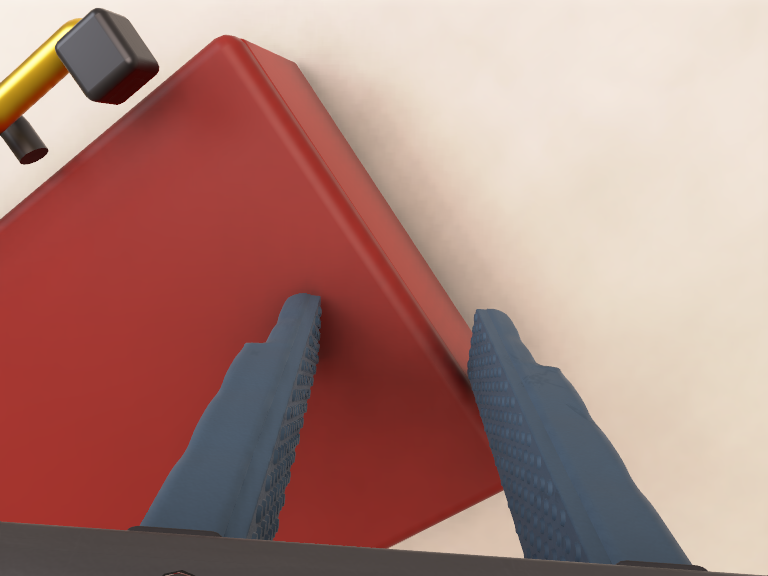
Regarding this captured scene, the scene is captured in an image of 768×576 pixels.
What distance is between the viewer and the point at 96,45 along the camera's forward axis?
6.74 inches

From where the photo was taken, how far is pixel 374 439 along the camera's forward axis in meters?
0.213

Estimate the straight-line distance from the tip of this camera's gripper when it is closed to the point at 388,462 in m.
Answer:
0.046

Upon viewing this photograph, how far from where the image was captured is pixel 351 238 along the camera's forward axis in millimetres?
200

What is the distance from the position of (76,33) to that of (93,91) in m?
0.016

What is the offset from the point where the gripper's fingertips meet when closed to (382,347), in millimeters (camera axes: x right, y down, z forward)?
(-4, 4, -2)

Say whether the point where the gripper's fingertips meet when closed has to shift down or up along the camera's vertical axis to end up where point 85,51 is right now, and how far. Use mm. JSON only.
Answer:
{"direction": "up", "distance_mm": 82}

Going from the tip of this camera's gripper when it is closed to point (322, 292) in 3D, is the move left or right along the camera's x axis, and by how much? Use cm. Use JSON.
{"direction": "left", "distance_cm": 2.4}

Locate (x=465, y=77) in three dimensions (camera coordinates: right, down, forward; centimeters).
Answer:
(3.4, -8.7, 25.4)

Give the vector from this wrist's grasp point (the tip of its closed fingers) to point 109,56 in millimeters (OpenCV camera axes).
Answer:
(-81, -81, -36)

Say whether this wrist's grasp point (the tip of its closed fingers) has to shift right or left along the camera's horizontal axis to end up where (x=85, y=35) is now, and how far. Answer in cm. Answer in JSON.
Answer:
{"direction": "left", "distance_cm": 8.7}

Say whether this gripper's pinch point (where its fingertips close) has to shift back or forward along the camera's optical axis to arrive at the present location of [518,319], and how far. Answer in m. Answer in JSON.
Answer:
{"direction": "forward", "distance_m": 0.064}

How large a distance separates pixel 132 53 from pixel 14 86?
0.133 feet

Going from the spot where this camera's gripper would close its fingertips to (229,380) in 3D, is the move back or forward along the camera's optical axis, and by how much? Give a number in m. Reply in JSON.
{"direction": "back", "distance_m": 0.070}

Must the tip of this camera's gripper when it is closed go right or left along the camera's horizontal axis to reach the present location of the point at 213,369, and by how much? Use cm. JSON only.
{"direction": "left", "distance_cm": 6.5}

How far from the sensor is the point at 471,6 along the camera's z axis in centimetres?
24.8

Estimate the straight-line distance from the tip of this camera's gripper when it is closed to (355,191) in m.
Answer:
0.057

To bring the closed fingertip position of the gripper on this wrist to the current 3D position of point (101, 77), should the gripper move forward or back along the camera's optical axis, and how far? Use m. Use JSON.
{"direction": "back", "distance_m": 0.035}

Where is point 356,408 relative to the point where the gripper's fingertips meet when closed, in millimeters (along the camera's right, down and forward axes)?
(-13, 26, 4)

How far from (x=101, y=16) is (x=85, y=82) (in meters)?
0.019
